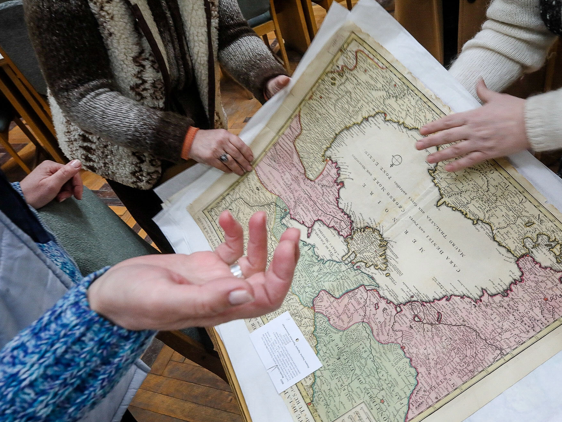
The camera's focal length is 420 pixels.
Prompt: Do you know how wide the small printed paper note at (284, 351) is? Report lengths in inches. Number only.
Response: 2.6

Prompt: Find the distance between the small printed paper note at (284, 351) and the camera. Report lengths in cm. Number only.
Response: 57.9

